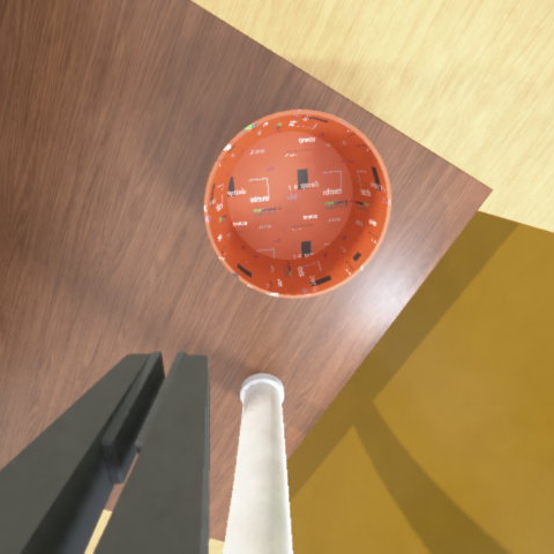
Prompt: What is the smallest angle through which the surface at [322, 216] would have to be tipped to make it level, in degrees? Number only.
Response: 0

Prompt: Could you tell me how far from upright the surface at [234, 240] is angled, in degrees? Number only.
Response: 11

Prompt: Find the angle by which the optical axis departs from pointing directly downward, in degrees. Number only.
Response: 23

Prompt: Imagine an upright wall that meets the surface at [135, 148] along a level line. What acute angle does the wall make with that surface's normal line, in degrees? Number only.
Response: 0

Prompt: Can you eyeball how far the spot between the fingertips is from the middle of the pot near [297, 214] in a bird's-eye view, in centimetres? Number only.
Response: 7.3

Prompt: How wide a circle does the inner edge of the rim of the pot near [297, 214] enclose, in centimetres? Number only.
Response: 22.5

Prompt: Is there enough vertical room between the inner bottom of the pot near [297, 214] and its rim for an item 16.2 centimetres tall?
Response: No

